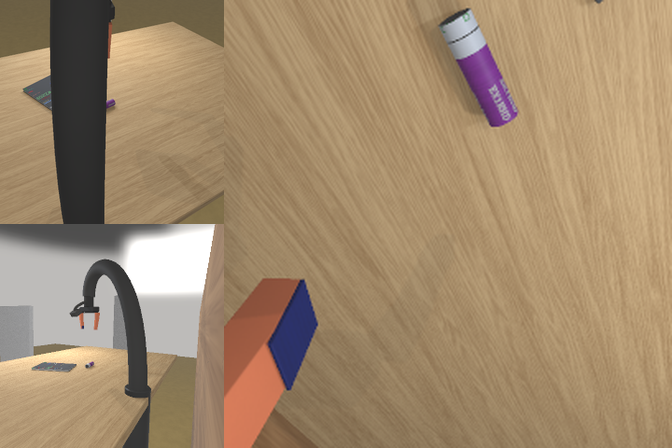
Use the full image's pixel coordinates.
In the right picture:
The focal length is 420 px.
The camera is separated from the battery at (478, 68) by 24.6 cm.
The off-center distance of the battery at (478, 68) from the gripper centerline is 1.2 cm left.
